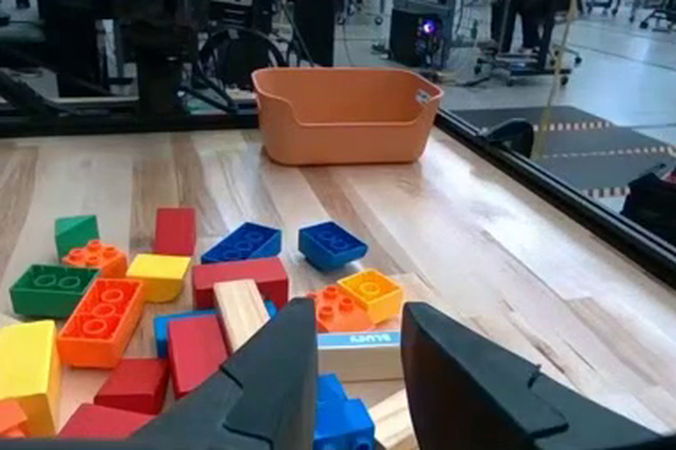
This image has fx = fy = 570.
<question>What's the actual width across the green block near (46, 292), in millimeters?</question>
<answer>Around 44 millimeters.</answer>
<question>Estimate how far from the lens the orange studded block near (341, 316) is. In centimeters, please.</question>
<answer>Around 35.2 centimeters.</answer>
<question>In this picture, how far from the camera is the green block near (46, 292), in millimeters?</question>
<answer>Around 356 millimeters.</answer>
